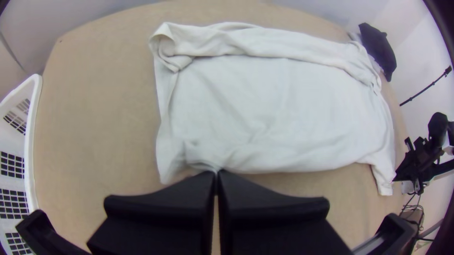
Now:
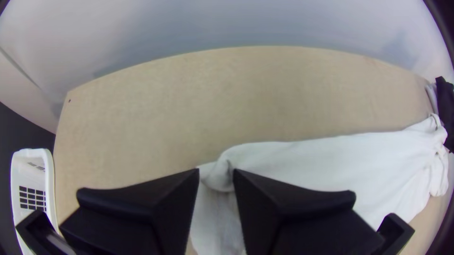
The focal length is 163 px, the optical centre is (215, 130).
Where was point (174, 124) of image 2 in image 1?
[138, 28]
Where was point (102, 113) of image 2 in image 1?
[91, 36]
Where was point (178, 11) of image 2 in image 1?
out of view
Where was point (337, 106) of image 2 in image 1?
[234, 18]
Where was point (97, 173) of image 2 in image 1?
[84, 61]
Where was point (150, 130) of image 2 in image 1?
[124, 33]
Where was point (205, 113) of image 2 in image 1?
[155, 22]
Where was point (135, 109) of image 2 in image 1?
[115, 28]
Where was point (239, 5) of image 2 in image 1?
out of view
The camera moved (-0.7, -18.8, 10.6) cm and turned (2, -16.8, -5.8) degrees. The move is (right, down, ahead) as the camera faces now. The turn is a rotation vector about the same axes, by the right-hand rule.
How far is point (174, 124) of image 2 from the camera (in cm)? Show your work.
In image 1: (138, 28)
Lens distortion: too large to triangulate
Depth by eye ≈ 16.9 cm
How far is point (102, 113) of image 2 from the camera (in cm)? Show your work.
In image 1: (91, 36)
Lens distortion: too large to triangulate
Depth by eye ≈ 18.6 cm
